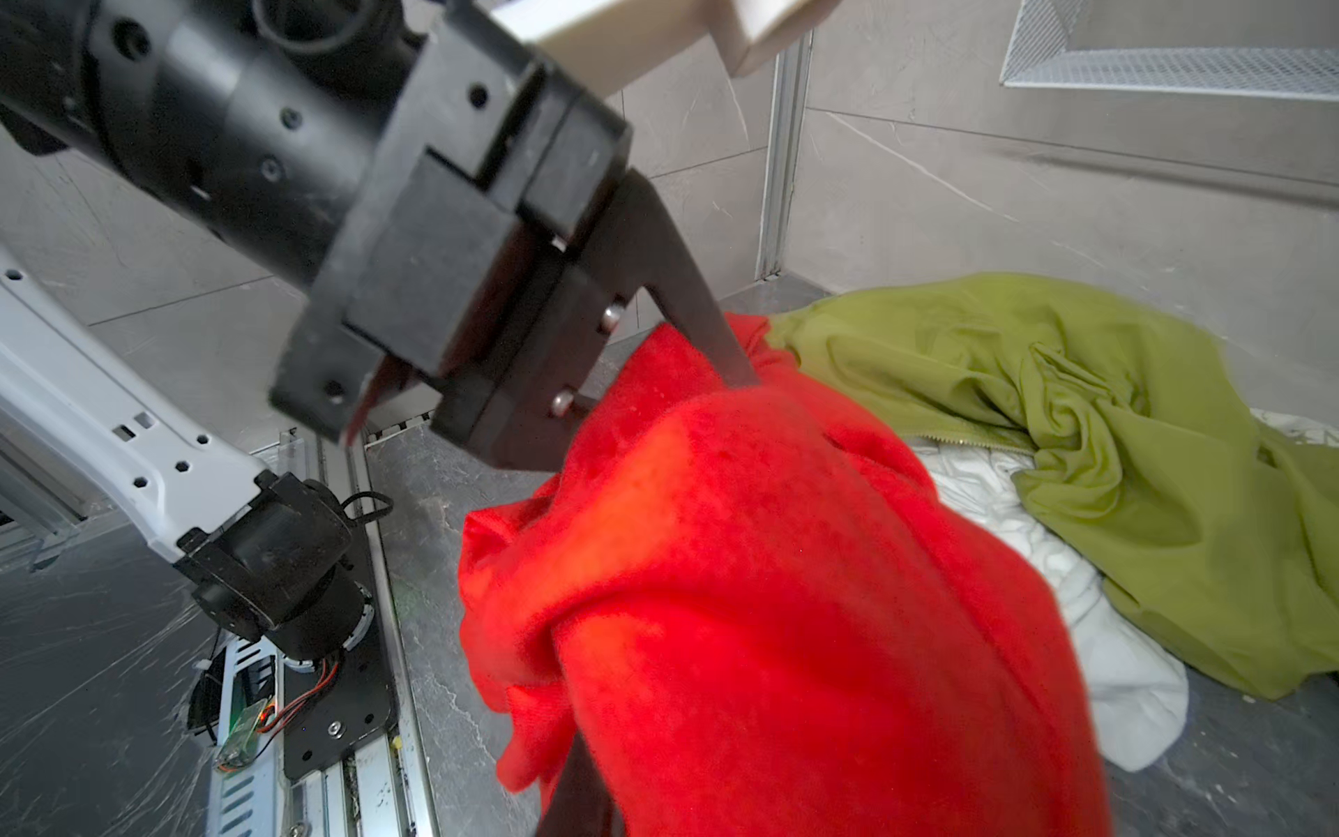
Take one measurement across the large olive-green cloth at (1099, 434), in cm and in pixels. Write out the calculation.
Physical size ≈ 18.6 cm
Opposite edges: (1037, 517), (1185, 322)
Apparent size = sqrt((1185 - 1037)^2 + (517 - 322)^2) = 245 px
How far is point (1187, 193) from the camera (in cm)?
42.4
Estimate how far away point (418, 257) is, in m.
0.066
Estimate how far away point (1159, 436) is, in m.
0.329
